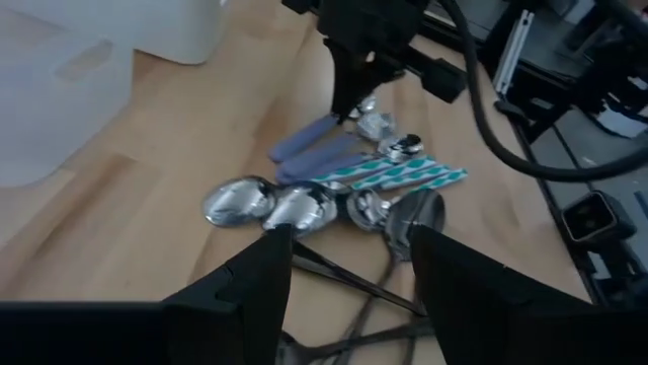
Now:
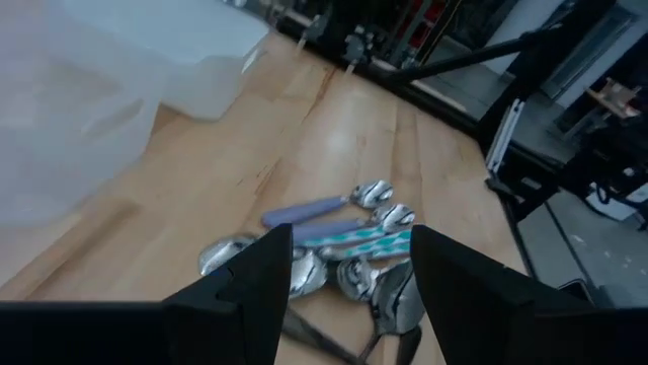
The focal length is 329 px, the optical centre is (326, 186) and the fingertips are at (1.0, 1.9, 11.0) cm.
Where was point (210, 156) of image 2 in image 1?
[200, 102]
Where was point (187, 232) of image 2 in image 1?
[187, 181]
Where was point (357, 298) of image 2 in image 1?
[370, 228]
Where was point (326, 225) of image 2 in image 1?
[331, 161]
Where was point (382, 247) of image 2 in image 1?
[391, 178]
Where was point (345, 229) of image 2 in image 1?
[351, 163]
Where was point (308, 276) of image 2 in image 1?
[317, 211]
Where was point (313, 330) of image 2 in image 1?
[327, 263]
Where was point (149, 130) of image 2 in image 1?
[127, 76]
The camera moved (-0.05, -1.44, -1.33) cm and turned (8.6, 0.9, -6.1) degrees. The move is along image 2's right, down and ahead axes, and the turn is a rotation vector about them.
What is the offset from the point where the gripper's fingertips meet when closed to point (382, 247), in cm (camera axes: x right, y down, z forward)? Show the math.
In image 1: (391, 178)
Lens distortion: small
Without the rotation = (391, 178) rotated by (-8.6, -0.9, 6.1) degrees = (384, 234)
Parallax in y = 234 − 247 = -13 px
Pixels from centre = 234 − 186 = 48 px
Depth = (focal length × move down − pixels from centre × move ahead) ÷ parallax = (329 × (-1.44) − 48 × (-1.33)) ÷ (-13) = (-473.76 − (-63.84)) ÷ (-13) = -409.92 ÷ (-13) = 31.5 cm
Right of the camera = (x − centre x) × depth ÷ focal length = (382 − 326) × 31.5 ÷ 329 = 5.4 cm
Down from the camera = (y − centre y) × depth ÷ focal length = (247 − 186) × 31.5 ÷ 329 = 5.8 cm
Offset = (right, down, depth) − fingertips = (5.4, 5.8, 31.5) − (1.0, 1.9, 11.0) = (4.4, 3.9, 20.5) cm
Between the fingers? no
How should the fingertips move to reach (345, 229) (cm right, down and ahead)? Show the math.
In image 1: (351, 163)
Lens distortion: small
Without the rotation = (351, 163) rotated by (-8.6, -0.9, 6.1) degrees = (346, 215)
Parallax in y = 215 − 229 = -14 px
Pixels from centre = 215 − 186 = 29 px
Depth = (focal length × move down − pixels from centre × move ahead) ÷ parallax = (329 × (-1.44) − 29 × (-1.33)) ÷ (-14) = (-473.76 − (-38.57)) ÷ (-14) = -435.19 ÷ (-14) = 31.1 cm
Right of the camera = (x − centre x) × depth ÷ focal length = (345 − 326) × 31.1 ÷ 329 = 1.8 cm
Down from the camera = (y − centre y) × depth ÷ focal length = (229 − 186) × 31.1 ÷ 329 = 4.1 cm
Offset = (right, down, depth) − fingertips = (1.8, 4.1, 31.1) − (1.0, 1.9, 11.0) = (0.8, 2.2, 20.1) cm
Between the fingers? no
